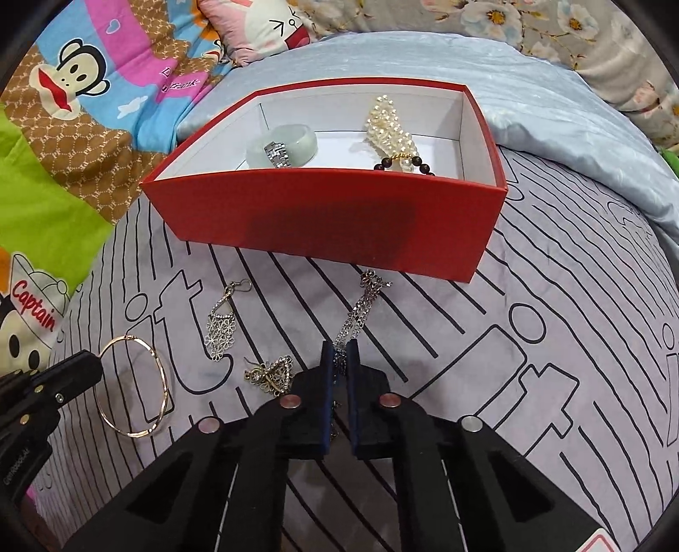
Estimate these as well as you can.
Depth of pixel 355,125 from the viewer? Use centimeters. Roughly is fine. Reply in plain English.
The distance between the lens and pixel 355,125 is 24 centimeters.
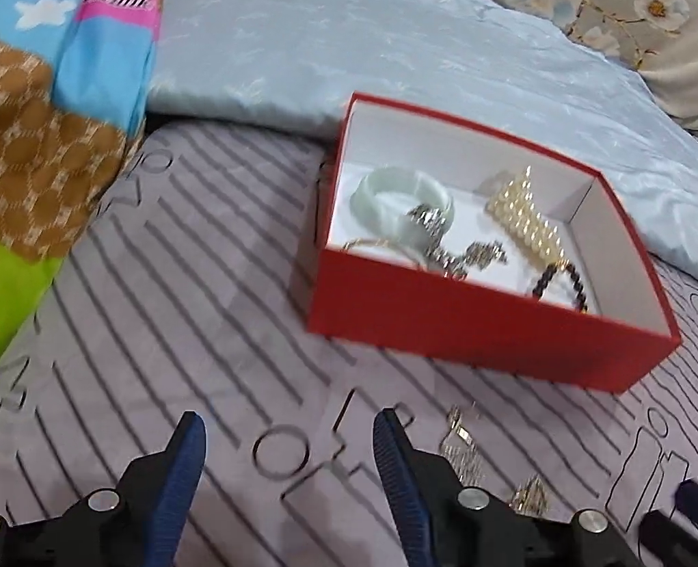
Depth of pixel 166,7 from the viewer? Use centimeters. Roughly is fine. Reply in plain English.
The distance between the lens and pixel 166,7 is 47 centimeters.
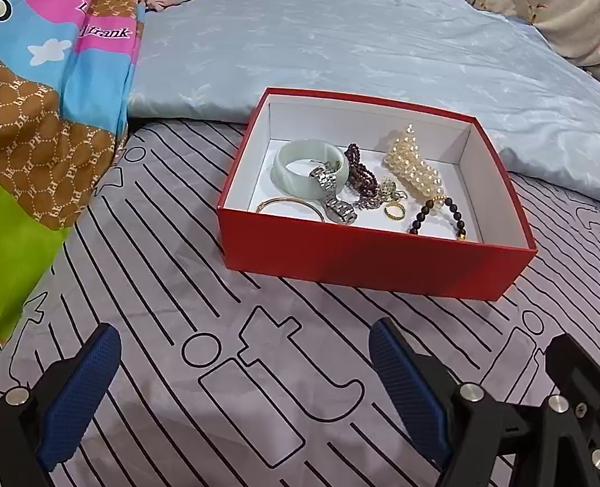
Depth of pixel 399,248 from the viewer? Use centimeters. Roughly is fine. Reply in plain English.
The distance between the lens and pixel 399,248 is 22 centimeters.
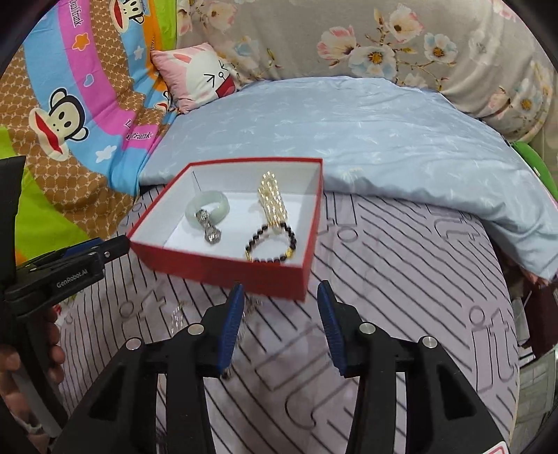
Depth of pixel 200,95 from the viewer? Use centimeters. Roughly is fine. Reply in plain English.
The distance between the lens and pixel 200,95 is 72 centimeters.
